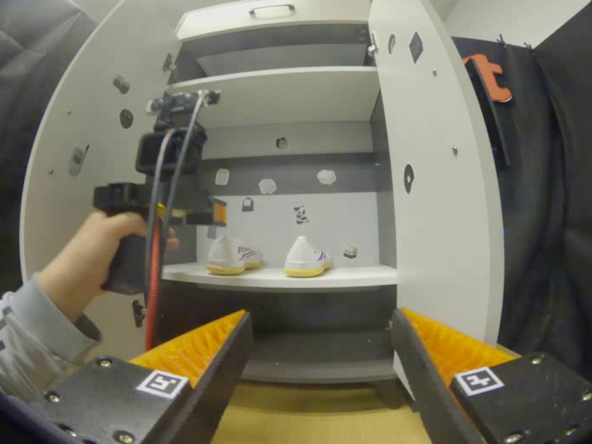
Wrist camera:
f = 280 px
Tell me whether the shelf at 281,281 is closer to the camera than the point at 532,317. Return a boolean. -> true
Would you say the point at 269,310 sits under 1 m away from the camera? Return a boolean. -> true
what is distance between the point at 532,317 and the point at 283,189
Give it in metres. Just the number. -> 1.084
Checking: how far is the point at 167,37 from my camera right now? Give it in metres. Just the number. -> 0.453
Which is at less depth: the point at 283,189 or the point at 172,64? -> point at 172,64
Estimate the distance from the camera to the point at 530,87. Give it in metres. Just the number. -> 0.662
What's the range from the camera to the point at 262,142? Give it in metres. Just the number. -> 0.756
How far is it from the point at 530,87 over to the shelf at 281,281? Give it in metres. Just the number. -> 1.218
